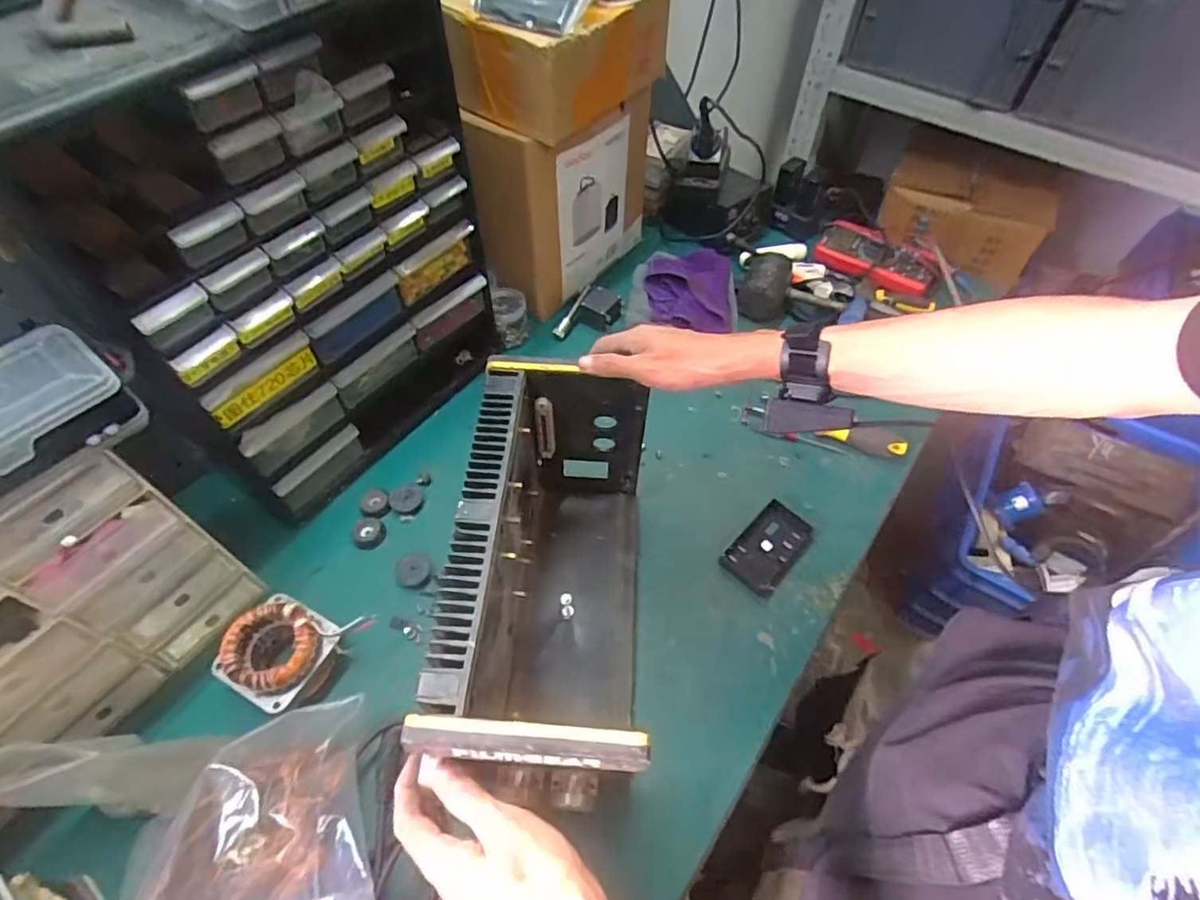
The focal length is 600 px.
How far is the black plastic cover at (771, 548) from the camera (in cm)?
70.4
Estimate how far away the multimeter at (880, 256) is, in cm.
98.4
